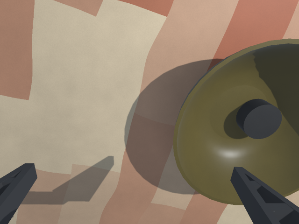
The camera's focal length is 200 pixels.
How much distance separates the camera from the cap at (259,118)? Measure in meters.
It's 0.183 meters away.

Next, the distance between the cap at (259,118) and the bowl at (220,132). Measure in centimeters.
Best guess: 3.8 centimeters.

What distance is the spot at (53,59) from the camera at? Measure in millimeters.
Roughly 173 millimeters.

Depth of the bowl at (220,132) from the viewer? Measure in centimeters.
20.5 centimeters, roughly.

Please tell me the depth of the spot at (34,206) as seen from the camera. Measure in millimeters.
About 237 millimeters from the camera.

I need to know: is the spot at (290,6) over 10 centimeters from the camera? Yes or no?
Yes

